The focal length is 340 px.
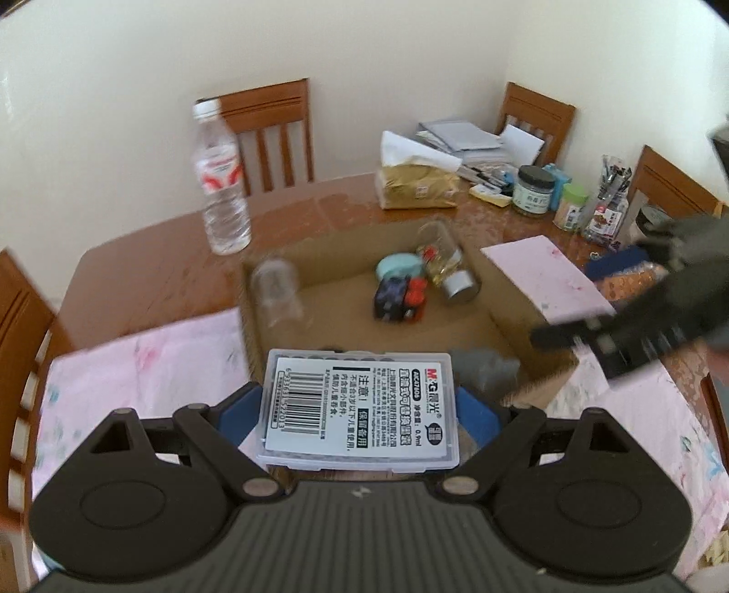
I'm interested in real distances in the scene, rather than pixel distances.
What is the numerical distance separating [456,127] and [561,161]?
1.506 ft

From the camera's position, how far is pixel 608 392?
0.29 metres

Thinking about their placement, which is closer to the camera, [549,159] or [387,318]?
[387,318]

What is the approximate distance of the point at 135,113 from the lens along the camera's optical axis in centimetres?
83.3

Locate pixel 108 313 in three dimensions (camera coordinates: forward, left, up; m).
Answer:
(0.389, 0.360, -0.011)

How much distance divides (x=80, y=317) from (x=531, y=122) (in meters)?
1.58

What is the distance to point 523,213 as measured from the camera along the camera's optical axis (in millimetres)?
549

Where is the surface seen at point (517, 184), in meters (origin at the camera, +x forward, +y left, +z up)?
(0.534, -0.283, 0.217)

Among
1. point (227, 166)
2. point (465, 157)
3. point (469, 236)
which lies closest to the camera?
point (227, 166)

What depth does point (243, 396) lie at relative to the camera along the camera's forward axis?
12.3cm

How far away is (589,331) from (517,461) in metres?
0.10

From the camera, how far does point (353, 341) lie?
0.34m

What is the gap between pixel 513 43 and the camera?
1070 millimetres

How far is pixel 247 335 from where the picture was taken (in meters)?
0.28

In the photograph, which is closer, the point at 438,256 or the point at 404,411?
the point at 404,411

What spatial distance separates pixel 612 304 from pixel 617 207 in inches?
7.41

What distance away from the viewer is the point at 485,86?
1.24 metres

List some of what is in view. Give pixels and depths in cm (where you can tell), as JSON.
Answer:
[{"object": "clear plastic case", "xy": [360, 402]}, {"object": "cardboard box", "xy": [510, 297], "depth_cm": 31.1}]
